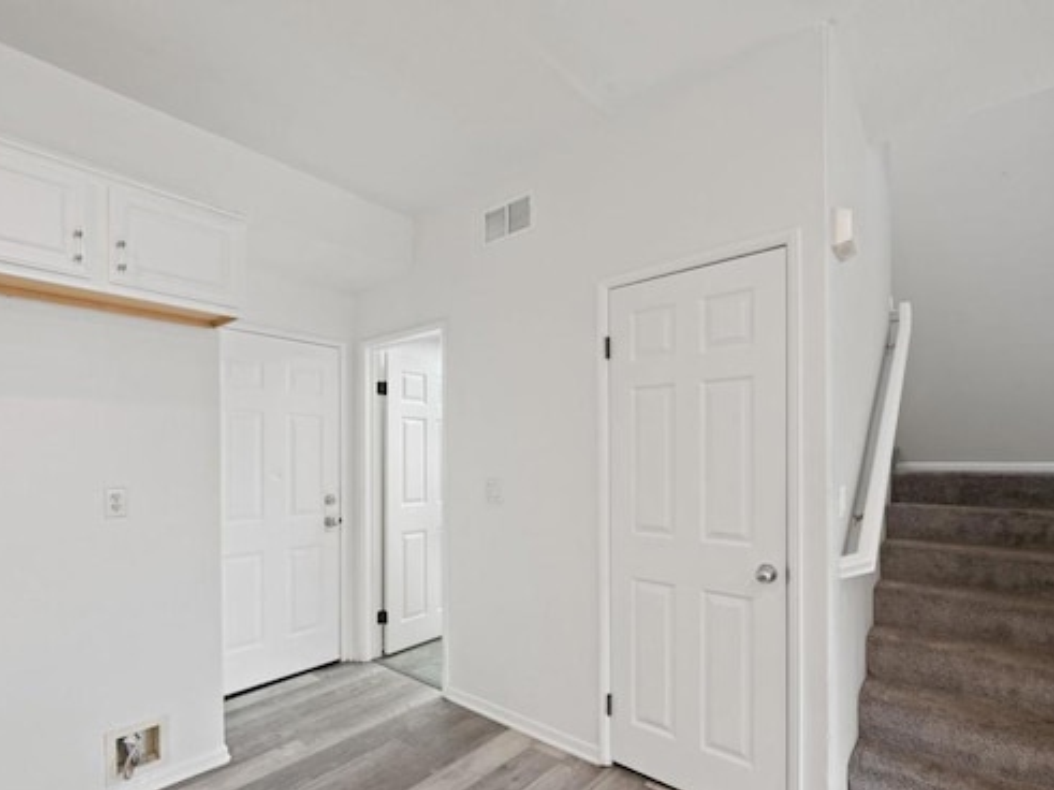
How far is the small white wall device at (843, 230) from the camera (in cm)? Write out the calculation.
Edges: (841, 206), (845, 260)
Real size ≈ 17.5 cm
Apparent size = √((845 - 841)² + (260 - 206)²) = 54 px
Focal length ≈ 560 px
Distance from the camera = focal length · real size / apparent size = 560 · 17.5 / 54 = 181.5 cm
